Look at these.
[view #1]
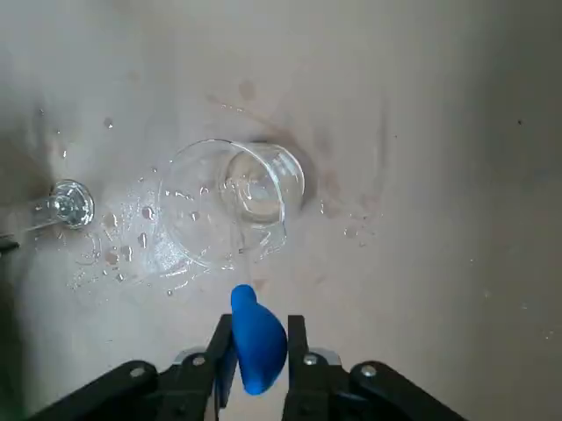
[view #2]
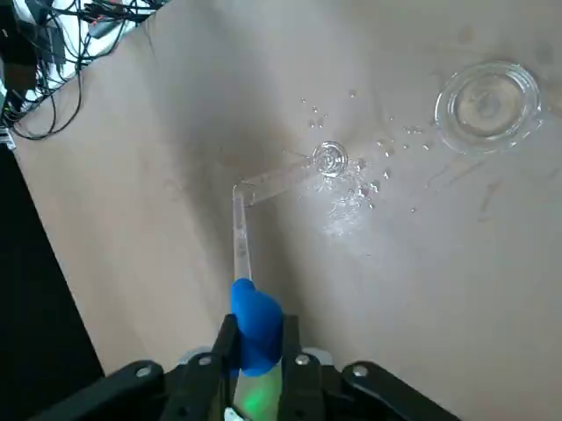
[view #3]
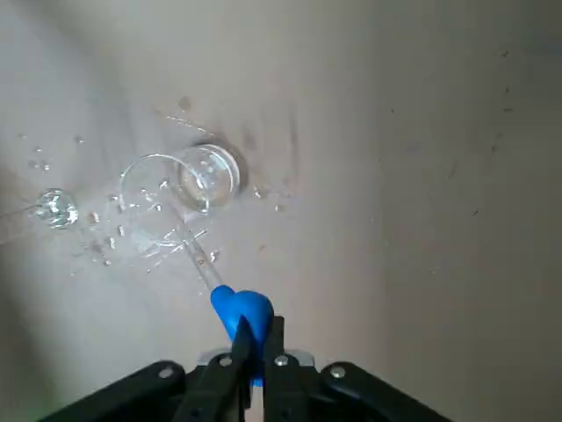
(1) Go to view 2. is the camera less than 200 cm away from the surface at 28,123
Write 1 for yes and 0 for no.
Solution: 1
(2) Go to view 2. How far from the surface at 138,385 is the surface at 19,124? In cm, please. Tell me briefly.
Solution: 136 cm or so.
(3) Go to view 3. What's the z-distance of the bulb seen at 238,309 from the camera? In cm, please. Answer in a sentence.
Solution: The camera is 15 cm from the bulb seen at 238,309.
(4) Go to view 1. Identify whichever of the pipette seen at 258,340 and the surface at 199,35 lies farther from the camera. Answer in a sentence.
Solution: The surface at 199,35 is the farther one.
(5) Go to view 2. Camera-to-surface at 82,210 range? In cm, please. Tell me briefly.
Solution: About 107 cm from the camera.
